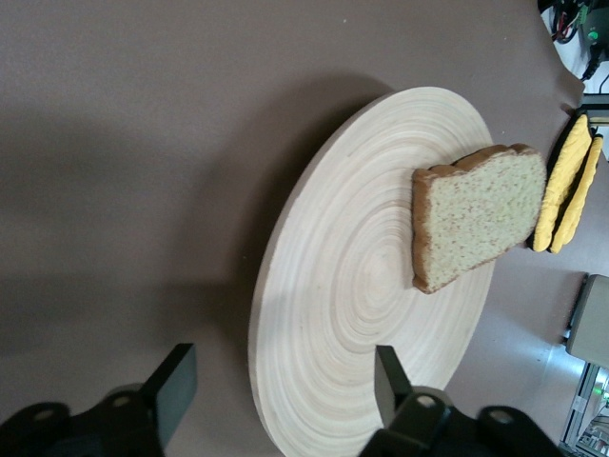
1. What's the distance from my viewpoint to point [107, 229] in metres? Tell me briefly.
Its depth is about 0.171 m.
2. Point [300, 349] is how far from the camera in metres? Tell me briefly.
It's 0.249 m away.
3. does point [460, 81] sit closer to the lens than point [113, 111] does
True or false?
False.
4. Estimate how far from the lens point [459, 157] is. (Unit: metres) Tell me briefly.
0.315 m, roughly.
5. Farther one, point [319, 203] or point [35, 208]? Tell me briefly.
Probably point [319, 203].
